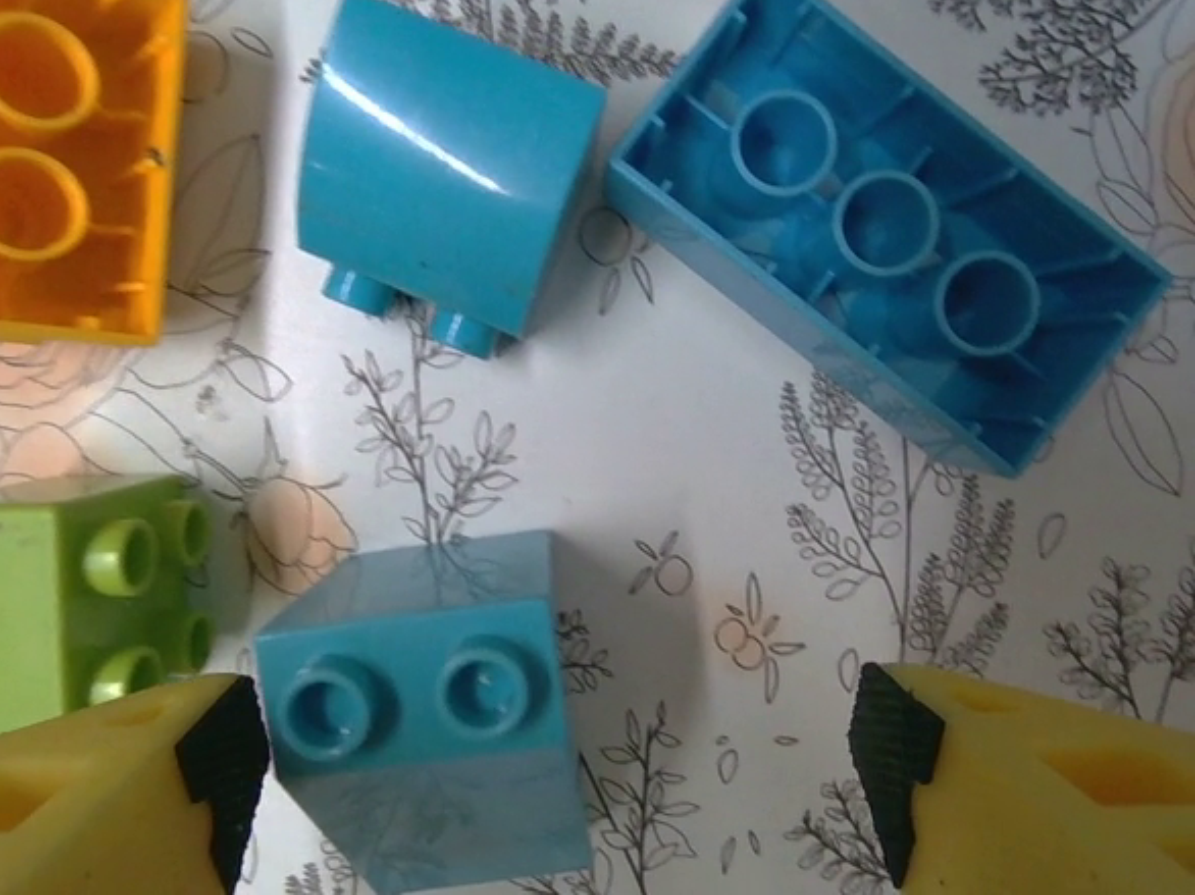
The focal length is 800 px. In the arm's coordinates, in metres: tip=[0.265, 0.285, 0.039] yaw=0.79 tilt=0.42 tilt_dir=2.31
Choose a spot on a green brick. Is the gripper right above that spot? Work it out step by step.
Green brick: at (33, 600)
Going straight down, the gripper lands at: (558, 708)
Offset right in the image ≈ -0.060 m
Offset up in the image ≈ 0.014 m
Image right, in the arm's axes = (cos(yaw), sin(yaw)) = (cos(0.79), sin(0.79)) = (0.704, 0.710)
Image up, in the arm's axes = (-sin(yaw), cos(yaw)) = (-0.710, 0.704)
Move = offset right * image right + offset up * image up = -0.060 * (0.704, 0.710) + 0.014 * (-0.710, 0.704) = (-0.052, -0.033) m
New position = tip + move = (0.265, 0.285) + (-0.052, -0.033) = (0.213, 0.252) m
Distance to move = sqrt((-0.052)^2 + (-0.033)^2) = 0.062 m
Lined up (within 0.02 m)? 0.062 >= 0.02, so no
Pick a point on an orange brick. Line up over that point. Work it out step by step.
Orange brick: at (23, 162)
Going straight down, the gripper lands at: (558, 708)
Offset right in the image ≈ -0.063 m
Offset up in the image ≈ 0.065 m
Image right, in the arm's axes = (cos(yaw), sin(yaw)) = (cos(0.79), sin(0.79)) = (0.704, 0.710)
Image up, in the arm's axes = (-sin(yaw), cos(yaw)) = (-0.710, 0.704)
Move = offset right * image right + offset up * image up = -0.063 * (0.704, 0.710) + 0.065 * (-0.710, 0.704) = (-0.091, 0.001) m
New position = tip + move = (0.265, 0.285) + (-0.091, 0.001) = (0.174, 0.286) m
Distance to move = sqrt((-0.091)^2 + 0.001^2) = 0.091 m
Already lined up (within 0.02 m)? 0.091 >= 0.02, so no
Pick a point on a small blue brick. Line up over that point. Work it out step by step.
Small blue brick: at (431, 732)
Going straight down, the gripper lands at: (558, 708)
Offset right in the image ≈ -0.014 m
Offset up in the image ≈ 0.001 m
Image right, in the arm's axes = (cos(yaw), sin(yaw)) = (cos(0.79), sin(0.79)) = (0.704, 0.710)
Image up, in the arm's axes = (-sin(yaw), cos(yaw)) = (-0.710, 0.704)
Move = offset right * image right + offset up * image up = -0.014 * (0.704, 0.710) + 0.001 * (-0.710, 0.704) = (-0.011, -0.009) m
New position = tip + move = (0.265, 0.285) + (-0.011, -0.009) = (0.254, 0.276) m
Distance to move = sqrt((-0.011)^2 + (-0.009)^2) = 0.014 m
Already lined up (within 0.02 m)? 0.014 < 0.02, so yes
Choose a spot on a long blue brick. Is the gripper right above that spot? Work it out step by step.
Long blue brick: at (890, 223)
Going straight down, the gripper lands at: (558, 708)
Offset right in the image ≈ 0.043 m
Offset up in the image ≈ 0.058 m
Image right, in the arm's axes = (cos(yaw), sin(yaw)) = (cos(0.79), sin(0.79)) = (0.704, 0.710)
Image up, in the arm's axes = (-sin(yaw), cos(yaw)) = (-0.710, 0.704)
Move = offset right * image right + offset up * image up = 0.043 * (0.704, 0.710) + 0.058 * (-0.710, 0.704) = (-0.011, 0.071) m
New position = tip + move = (0.265, 0.285) + (-0.011, 0.071) = (0.254, 0.356) m
Distance to move = sqrt((-0.011)^2 + 0.071^2) = 0.072 m
Lined up (within 0.02 m)? 0.072 >= 0.02, so no
